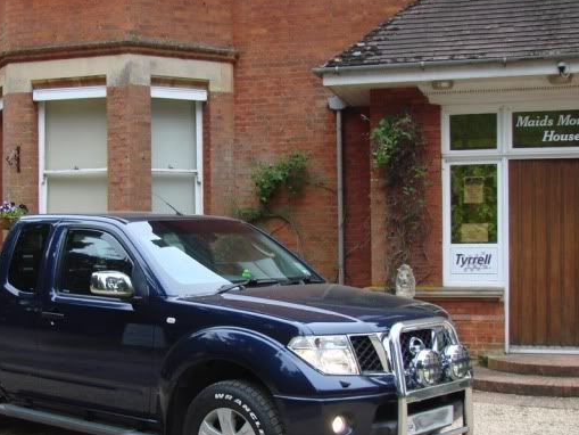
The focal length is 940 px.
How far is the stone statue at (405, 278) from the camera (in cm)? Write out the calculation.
Opposite edges: (405, 263), (405, 297)
Real size ≈ 38.5 cm
Apparent size = 297 - 263 = 34 px
Depth = focal length * real size / apparent size = 940 * 38.5 / 34 = 1064.4 cm
